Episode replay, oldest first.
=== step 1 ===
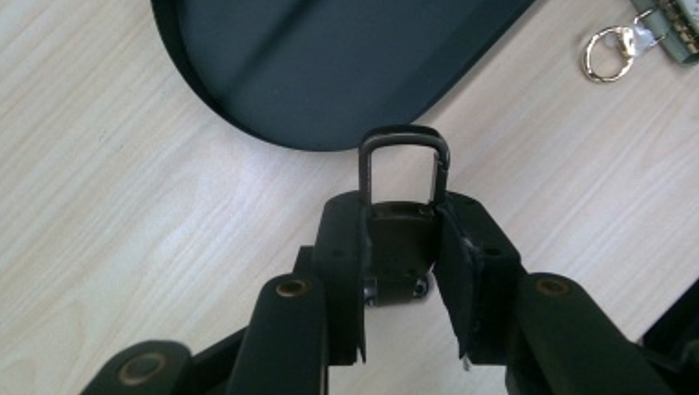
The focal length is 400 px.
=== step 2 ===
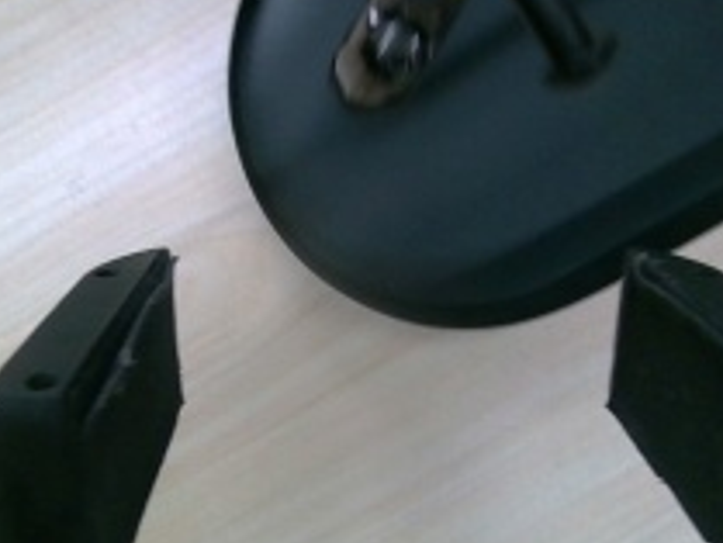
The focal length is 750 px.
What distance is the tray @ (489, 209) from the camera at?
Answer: approx. 10.4 inches
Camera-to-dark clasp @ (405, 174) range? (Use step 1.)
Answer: approx. 8.6 inches
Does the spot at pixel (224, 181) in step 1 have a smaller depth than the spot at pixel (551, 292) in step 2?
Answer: yes
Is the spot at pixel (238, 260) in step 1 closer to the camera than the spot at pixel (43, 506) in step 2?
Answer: no
